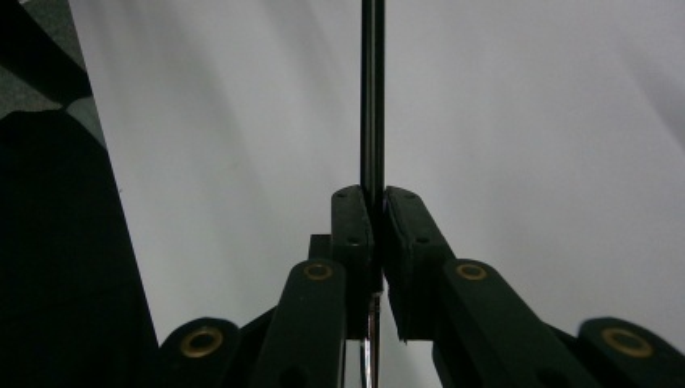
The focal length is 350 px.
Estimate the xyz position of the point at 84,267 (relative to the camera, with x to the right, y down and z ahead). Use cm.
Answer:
(-16.7, 4.8, 22.7)

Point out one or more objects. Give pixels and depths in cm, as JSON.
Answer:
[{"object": "thin black stick", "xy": [372, 89], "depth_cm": 8.6}]

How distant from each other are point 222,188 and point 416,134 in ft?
0.372

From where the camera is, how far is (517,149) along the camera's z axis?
0.187 meters

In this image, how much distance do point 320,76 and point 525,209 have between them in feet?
0.444

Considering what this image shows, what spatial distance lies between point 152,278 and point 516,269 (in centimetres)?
19.3

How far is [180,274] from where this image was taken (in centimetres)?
19.3

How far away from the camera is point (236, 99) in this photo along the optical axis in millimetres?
211

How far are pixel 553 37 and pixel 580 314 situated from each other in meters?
0.149

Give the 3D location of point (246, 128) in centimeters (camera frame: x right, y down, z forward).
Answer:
(-5.6, -3.8, 20.6)

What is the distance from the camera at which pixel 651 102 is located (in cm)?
18.4

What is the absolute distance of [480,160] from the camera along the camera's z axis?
188 mm

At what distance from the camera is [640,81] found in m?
0.186

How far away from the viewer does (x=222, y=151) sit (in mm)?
205

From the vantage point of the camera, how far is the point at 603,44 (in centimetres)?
19.3

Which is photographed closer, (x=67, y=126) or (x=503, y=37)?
(x=503, y=37)

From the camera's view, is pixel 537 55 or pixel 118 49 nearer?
pixel 537 55
